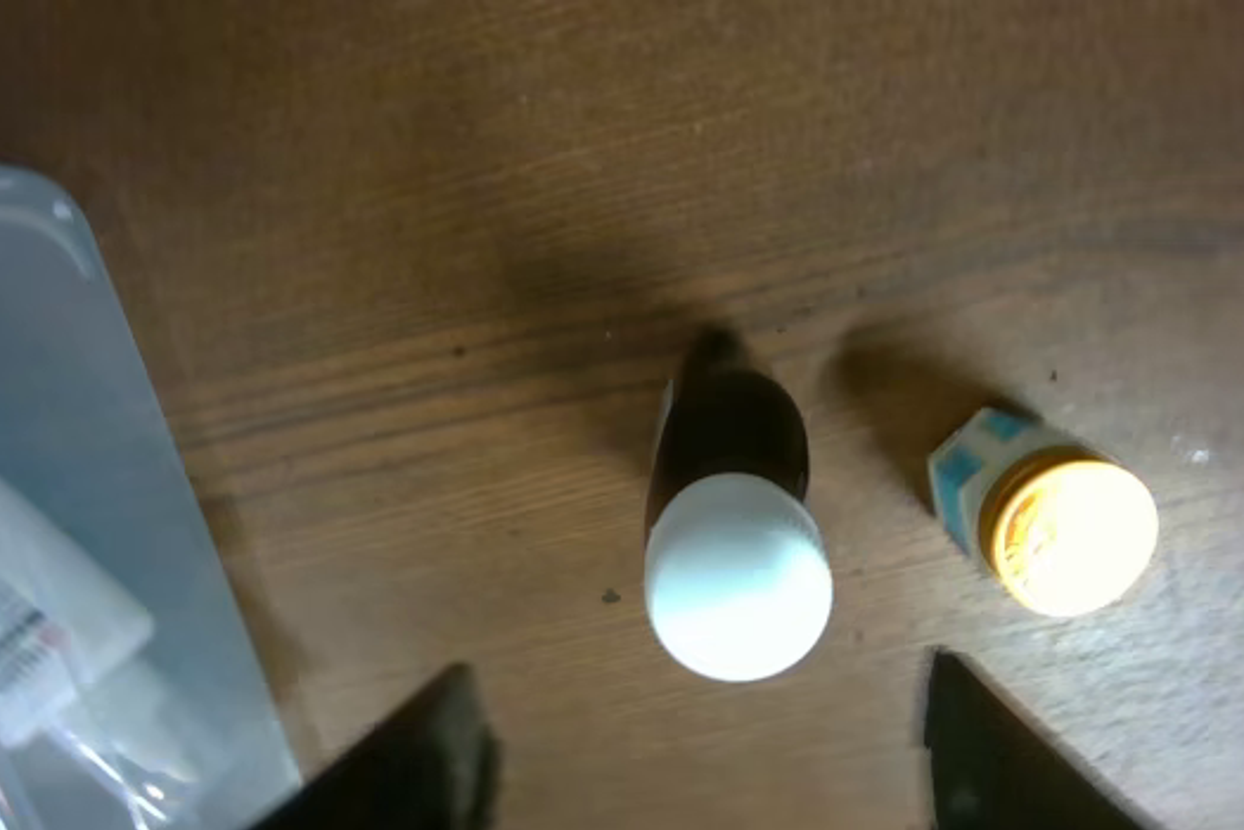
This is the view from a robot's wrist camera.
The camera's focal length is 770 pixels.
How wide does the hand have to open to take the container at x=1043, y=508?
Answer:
3.7 centimeters
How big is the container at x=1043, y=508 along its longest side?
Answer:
5.9 centimeters
